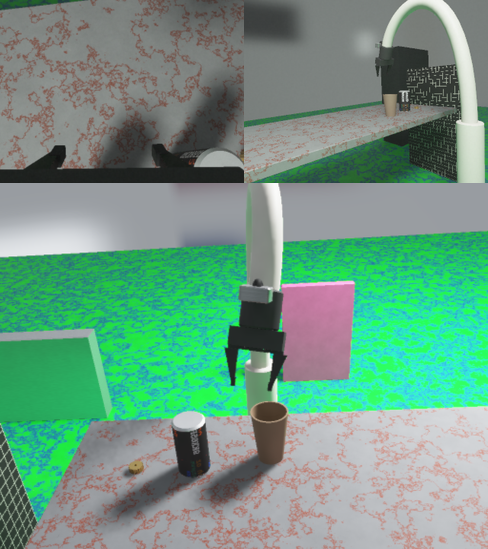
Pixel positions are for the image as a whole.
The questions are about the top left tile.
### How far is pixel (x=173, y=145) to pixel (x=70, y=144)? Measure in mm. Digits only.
172

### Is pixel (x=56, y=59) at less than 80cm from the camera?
yes

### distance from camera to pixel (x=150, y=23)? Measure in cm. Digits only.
44.6

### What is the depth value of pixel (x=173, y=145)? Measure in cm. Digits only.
37.8

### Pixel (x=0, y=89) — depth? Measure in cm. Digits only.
36.6

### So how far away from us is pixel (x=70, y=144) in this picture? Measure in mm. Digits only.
355

